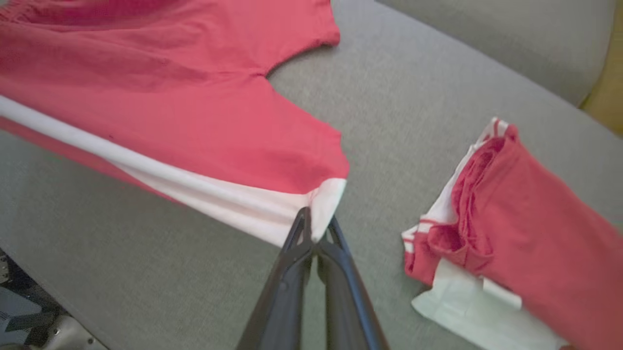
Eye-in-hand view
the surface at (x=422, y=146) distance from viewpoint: 24.8cm.
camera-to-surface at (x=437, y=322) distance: 19.6cm.
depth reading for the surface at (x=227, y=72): 24.0cm.
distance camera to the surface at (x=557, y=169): 26.0cm.
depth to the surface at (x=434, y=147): 25.0cm.
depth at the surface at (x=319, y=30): 26.8cm.
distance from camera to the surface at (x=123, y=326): 19.9cm.
